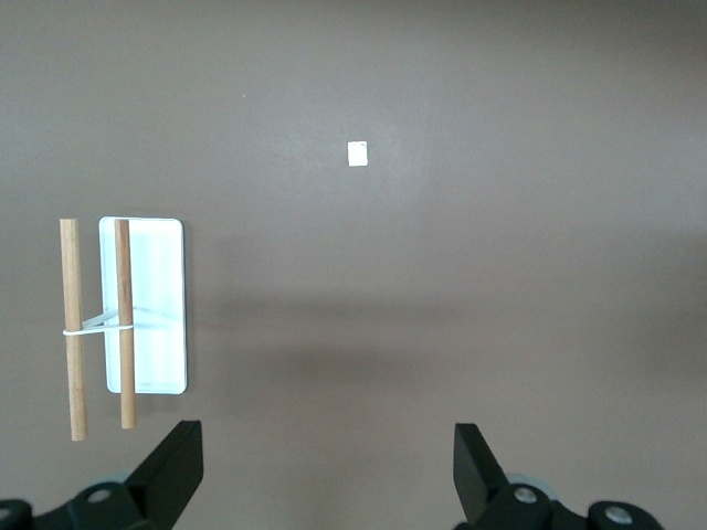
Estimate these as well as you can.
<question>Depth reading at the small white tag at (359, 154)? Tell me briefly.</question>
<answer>Roughly 21.9 inches.</answer>
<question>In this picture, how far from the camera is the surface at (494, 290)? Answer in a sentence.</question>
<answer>I'd say 23.0 inches.</answer>
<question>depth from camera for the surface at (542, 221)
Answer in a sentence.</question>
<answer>The surface at (542, 221) sits about 22.6 inches away.</answer>
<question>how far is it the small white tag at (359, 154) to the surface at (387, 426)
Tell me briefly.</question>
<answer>roughly 14.9 inches</answer>
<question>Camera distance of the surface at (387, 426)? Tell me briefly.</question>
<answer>Estimated at 23.8 inches.</answer>
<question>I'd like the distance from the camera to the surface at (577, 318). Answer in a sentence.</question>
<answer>Its depth is about 23.3 inches.</answer>
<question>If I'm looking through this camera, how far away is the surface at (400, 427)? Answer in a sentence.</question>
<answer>It's roughly 23.9 inches from the lens.</answer>
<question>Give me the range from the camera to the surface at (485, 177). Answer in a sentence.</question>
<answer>I'd say 22.2 inches.</answer>
